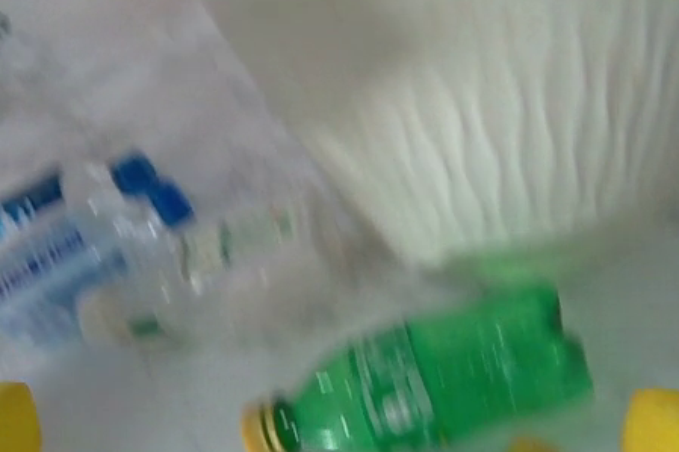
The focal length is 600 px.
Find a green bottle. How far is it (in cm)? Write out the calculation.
Position in the image: (439, 378)
Endpoints: (246, 443), (566, 337)
Size in pixels = sqrt((566 - 246)^2 + (443 - 337)^2) = 337 px
Real size: about 15.4 cm
Depth = focal length * real size / size in pixels = 600 * 15.4 / 337 = 27.4 cm
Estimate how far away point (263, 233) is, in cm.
32.3
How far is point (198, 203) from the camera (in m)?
0.439
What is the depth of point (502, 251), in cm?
28.5
